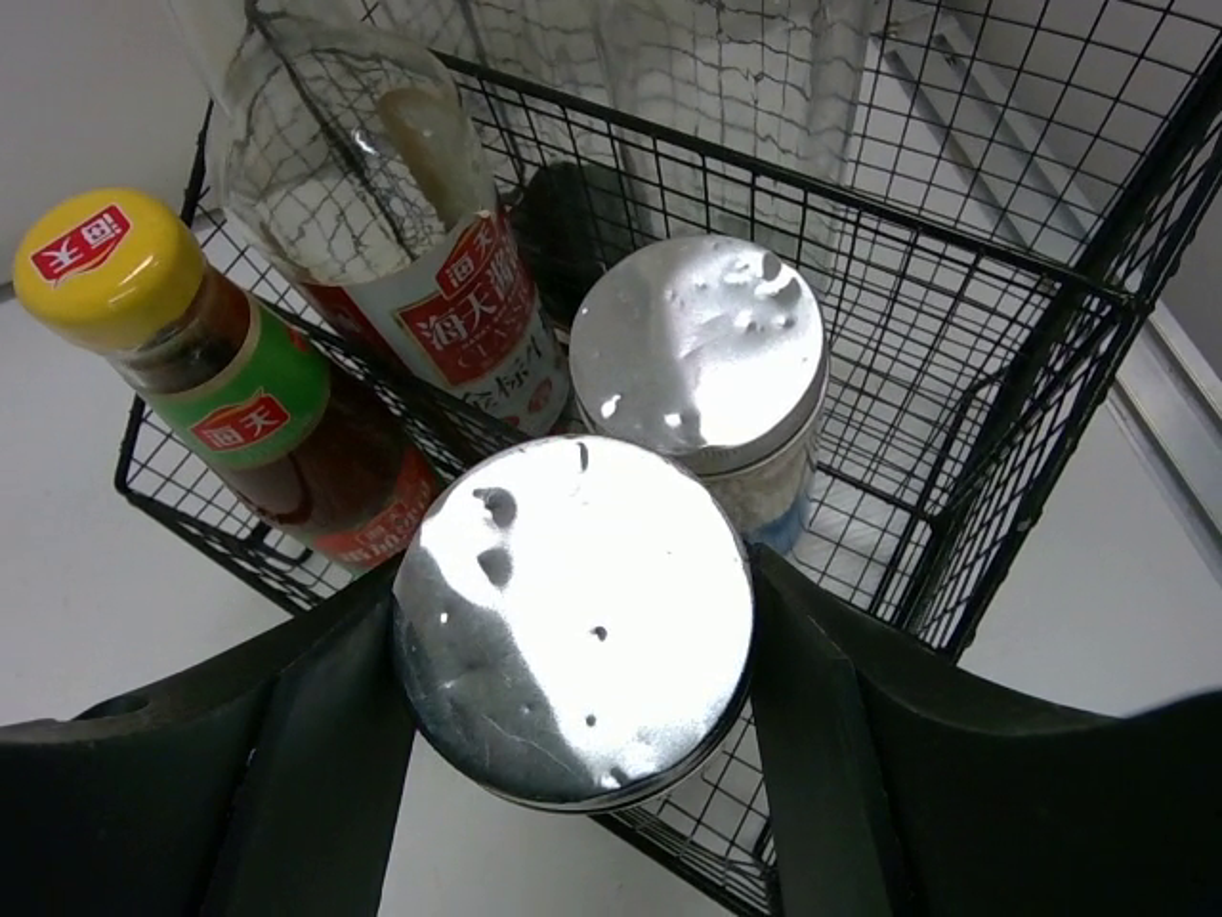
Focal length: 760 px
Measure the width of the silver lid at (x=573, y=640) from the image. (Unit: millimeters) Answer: 55
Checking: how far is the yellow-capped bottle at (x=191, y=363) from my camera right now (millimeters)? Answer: 161
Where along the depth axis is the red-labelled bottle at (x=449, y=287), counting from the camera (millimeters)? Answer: 194
